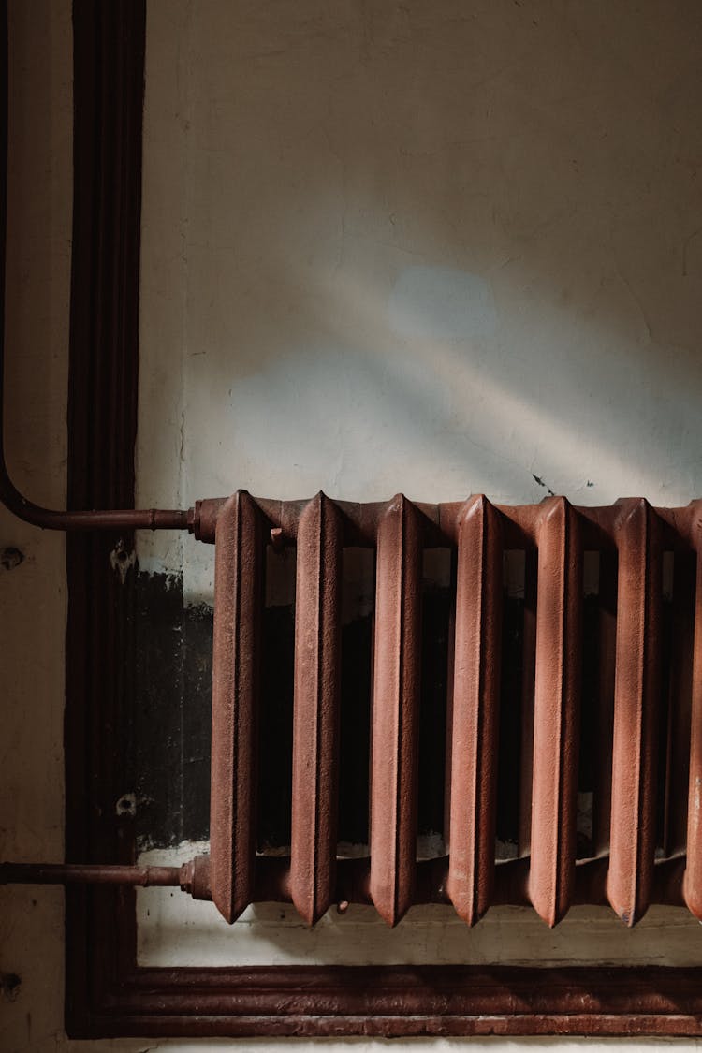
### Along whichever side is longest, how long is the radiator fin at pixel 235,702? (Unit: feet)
~1.9 ft

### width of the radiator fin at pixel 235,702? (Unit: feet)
~0.2 ft

